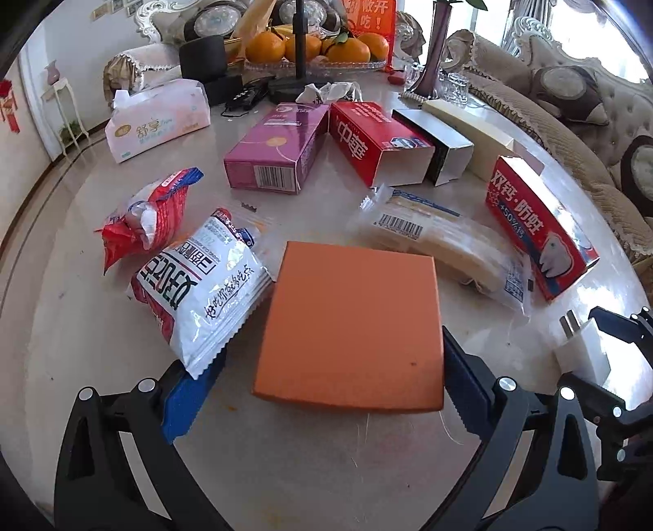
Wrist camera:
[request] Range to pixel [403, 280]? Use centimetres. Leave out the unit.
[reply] 10.2
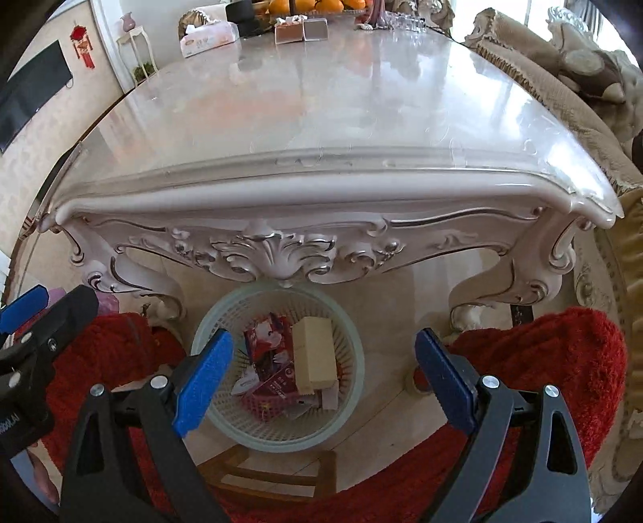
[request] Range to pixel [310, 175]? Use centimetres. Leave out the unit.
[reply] 12.2
